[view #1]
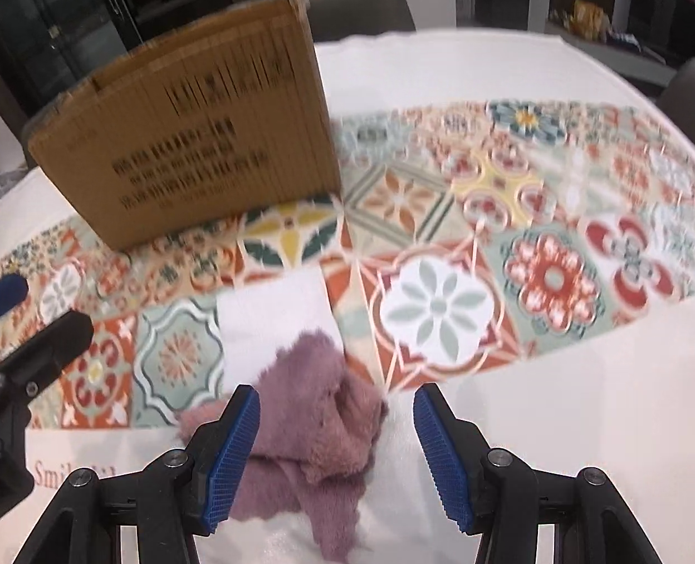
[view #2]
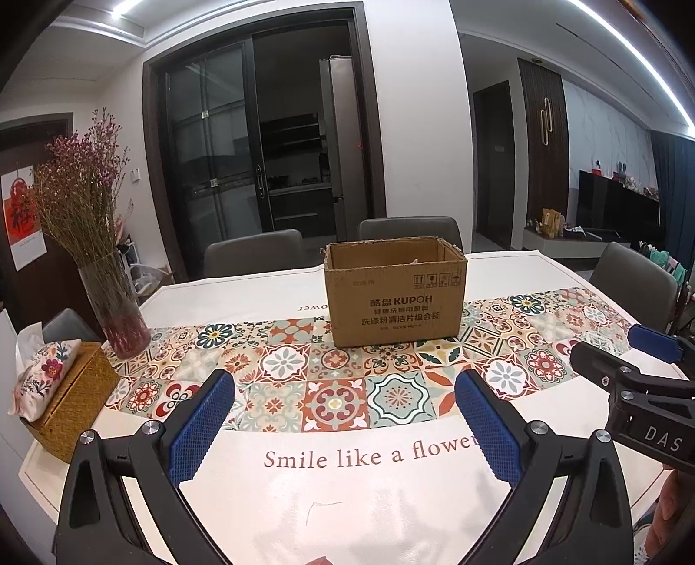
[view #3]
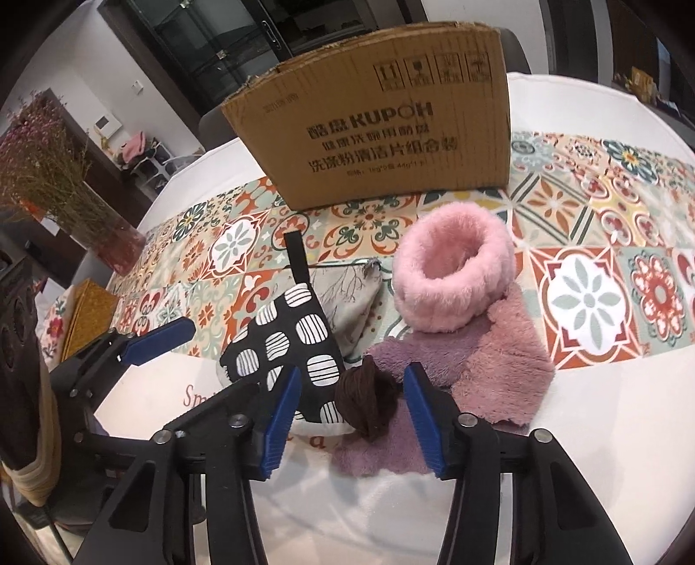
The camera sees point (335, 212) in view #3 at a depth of twenty-seven centimetres.
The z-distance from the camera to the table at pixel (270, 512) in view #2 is twenty-two centimetres.
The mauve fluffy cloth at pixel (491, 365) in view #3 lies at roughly thirteen centimetres from the camera.
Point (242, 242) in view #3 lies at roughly thirty-one centimetres from the camera.
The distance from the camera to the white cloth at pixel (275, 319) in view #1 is twenty-three centimetres.
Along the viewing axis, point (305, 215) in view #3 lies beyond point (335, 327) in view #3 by eleven centimetres.
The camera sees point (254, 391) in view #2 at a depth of forty centimetres.
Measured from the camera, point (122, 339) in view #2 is forty-six centimetres away.
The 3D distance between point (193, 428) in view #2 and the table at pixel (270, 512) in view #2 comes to twenty-five centimetres.
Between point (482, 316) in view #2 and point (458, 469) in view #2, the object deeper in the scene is point (482, 316) in view #2.
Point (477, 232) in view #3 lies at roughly fifteen centimetres from the camera.
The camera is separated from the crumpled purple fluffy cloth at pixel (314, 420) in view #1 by sixteen centimetres.
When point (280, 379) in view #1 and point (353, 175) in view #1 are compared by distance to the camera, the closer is point (280, 379) in view #1.
